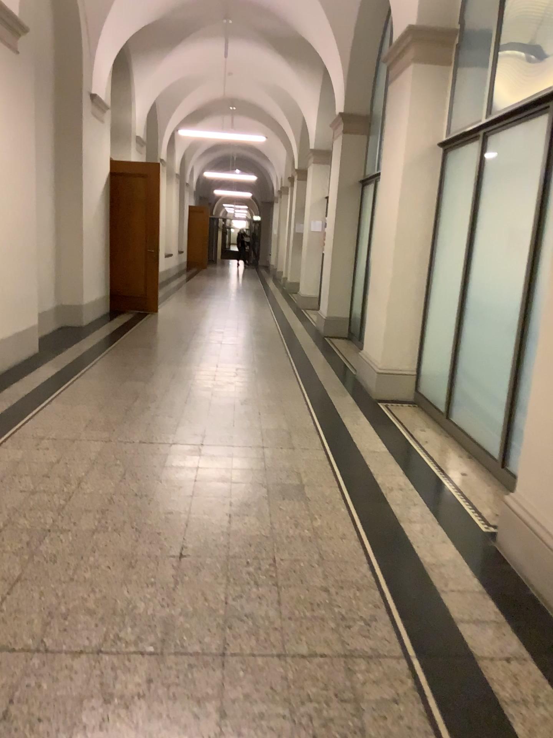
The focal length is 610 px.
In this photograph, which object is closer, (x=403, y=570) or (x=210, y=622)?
(x=210, y=622)

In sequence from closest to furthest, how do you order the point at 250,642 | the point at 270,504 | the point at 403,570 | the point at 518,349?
the point at 250,642, the point at 403,570, the point at 270,504, the point at 518,349

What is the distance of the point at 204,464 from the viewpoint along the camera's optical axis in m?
3.65

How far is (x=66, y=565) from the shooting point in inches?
97.0

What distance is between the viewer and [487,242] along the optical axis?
409 cm

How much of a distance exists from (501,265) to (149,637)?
3.00m

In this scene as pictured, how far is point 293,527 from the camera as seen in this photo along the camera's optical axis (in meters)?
2.92

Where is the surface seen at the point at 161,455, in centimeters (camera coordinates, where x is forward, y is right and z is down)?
(373, -70, 58)

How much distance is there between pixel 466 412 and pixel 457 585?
2.07m

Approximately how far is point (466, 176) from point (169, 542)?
3324 mm

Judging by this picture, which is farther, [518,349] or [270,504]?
[518,349]

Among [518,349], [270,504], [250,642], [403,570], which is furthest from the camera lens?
[518,349]

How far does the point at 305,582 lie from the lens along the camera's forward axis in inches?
96.7

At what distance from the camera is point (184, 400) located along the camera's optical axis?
4.92 m

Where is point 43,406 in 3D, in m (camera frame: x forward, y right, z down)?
(4.50, -1.71, 0.34)

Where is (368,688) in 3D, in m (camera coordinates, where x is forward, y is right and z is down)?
(1.88, 0.29, 1.01)

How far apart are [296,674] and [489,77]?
385 cm

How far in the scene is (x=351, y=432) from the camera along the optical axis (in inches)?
175

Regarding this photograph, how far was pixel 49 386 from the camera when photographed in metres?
4.98

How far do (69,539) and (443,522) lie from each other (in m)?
1.80

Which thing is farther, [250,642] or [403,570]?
[403,570]

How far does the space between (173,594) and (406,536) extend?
1.16 meters

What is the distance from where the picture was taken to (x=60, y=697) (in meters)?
1.77
